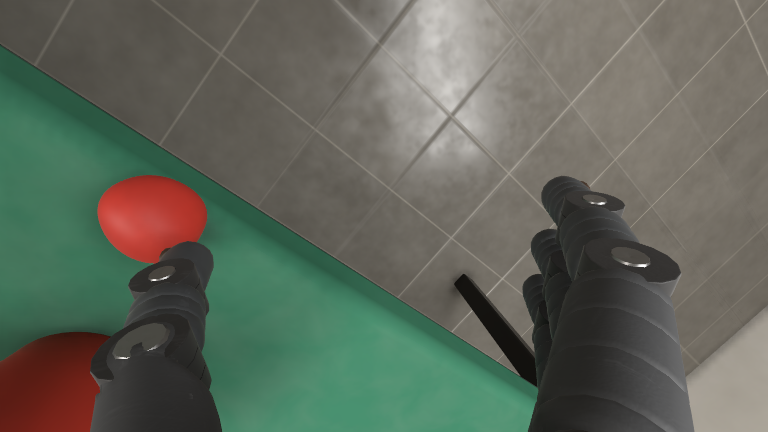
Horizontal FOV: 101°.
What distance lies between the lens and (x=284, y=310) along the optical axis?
0.796 ft

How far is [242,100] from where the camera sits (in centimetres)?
88.1

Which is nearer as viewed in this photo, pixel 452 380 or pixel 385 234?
pixel 452 380

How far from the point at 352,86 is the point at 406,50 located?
0.186 m

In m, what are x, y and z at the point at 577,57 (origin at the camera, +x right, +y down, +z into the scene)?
(0.618, -0.506, 1.018)

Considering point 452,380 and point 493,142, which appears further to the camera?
point 493,142

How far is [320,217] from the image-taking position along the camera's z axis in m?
1.037

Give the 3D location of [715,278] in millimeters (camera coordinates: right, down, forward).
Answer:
(1567, 295, 1507)

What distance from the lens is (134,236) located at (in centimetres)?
15.8

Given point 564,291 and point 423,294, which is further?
point 423,294

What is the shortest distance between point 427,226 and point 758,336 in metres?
1.905

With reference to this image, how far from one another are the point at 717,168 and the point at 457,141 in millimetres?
1130

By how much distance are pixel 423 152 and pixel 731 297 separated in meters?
1.791

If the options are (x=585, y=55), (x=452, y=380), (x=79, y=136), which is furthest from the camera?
(x=585, y=55)

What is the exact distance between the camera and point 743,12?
1074 mm

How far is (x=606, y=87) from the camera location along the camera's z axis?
107.2cm

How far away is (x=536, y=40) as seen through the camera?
97.6 cm

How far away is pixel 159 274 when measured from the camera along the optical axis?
0.354 feet

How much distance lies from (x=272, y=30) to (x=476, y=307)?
102.1cm

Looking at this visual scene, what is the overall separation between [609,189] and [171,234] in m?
1.435

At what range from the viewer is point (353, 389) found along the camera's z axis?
0.283 meters

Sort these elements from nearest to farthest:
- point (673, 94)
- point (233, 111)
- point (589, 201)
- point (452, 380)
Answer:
point (589, 201) < point (452, 380) < point (233, 111) < point (673, 94)

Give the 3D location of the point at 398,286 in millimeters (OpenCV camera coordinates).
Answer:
(54, 262, 1185)
